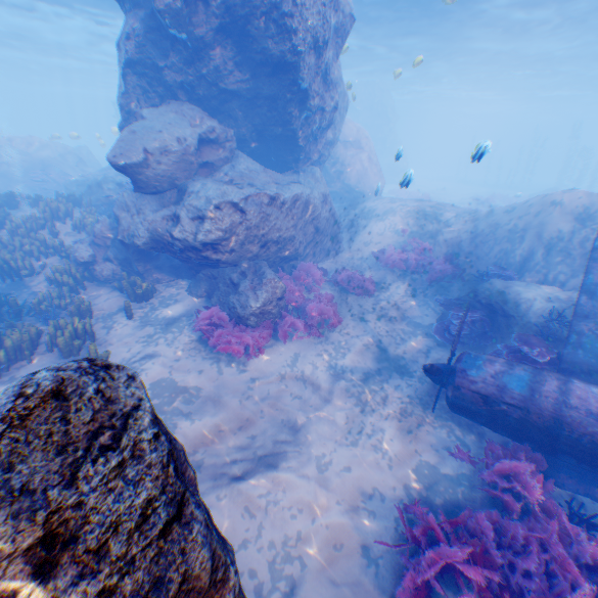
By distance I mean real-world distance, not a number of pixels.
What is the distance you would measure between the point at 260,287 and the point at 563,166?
5745cm

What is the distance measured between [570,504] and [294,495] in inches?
180

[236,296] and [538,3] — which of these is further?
[538,3]

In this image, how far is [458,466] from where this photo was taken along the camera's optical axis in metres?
6.17

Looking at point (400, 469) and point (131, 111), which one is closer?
point (400, 469)

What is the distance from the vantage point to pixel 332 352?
29.1 ft

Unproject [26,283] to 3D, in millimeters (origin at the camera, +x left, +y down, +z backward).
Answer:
(8341, -478, -9984)

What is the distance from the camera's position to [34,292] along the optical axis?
9785 mm

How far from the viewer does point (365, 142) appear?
21914 millimetres

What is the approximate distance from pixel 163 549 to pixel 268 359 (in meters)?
6.87

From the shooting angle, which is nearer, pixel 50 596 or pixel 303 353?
pixel 50 596

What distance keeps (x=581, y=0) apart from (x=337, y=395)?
88.3ft

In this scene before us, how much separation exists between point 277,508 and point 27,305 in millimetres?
9107

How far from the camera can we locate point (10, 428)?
122 centimetres

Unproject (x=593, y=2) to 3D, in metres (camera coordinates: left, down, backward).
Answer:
(-16.99, -17.12, -18.70)

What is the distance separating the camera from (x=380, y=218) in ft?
52.9

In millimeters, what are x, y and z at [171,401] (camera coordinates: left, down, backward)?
(2490, 1988, -6400)

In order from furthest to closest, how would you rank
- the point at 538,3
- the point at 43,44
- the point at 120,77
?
the point at 43,44 > the point at 538,3 > the point at 120,77

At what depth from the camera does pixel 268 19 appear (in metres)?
8.60

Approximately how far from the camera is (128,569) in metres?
1.22

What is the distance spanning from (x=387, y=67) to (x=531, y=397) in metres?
41.1

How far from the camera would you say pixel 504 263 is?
37.7 ft

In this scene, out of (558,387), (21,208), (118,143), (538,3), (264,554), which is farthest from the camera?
(538,3)
